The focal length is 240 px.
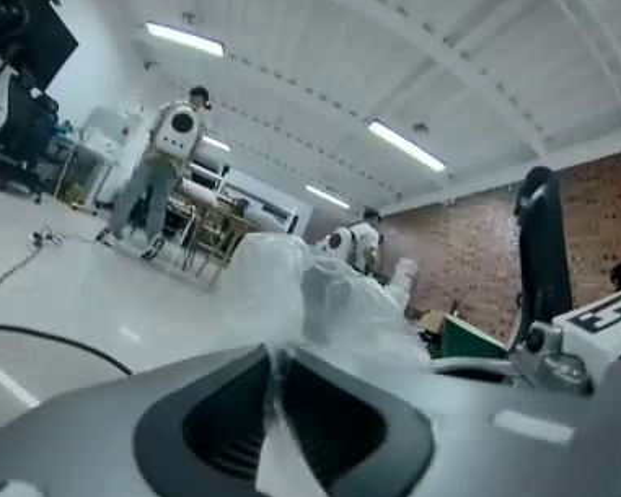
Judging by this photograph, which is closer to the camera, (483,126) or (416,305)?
(483,126)

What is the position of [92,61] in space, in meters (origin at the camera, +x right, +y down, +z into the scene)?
(-3.143, -2.730, 2.168)

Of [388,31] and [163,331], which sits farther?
[388,31]

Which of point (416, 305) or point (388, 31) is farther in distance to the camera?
point (416, 305)

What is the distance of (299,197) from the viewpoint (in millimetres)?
6140

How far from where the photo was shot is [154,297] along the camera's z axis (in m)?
1.23

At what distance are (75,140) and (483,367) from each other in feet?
12.78

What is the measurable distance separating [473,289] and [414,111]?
7.793ft

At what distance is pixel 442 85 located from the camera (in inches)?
92.58

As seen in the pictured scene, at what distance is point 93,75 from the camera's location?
7.735 ft

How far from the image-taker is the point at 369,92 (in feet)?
9.52

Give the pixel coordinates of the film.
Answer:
(312,294)

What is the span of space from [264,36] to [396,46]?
5.496 feet

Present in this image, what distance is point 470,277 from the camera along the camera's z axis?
2.86m

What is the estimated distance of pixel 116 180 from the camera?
3986mm

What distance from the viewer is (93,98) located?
2594 mm

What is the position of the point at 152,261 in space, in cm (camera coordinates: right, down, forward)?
(-147.3, 14.3, 203.3)

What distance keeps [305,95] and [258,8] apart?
4.738 ft
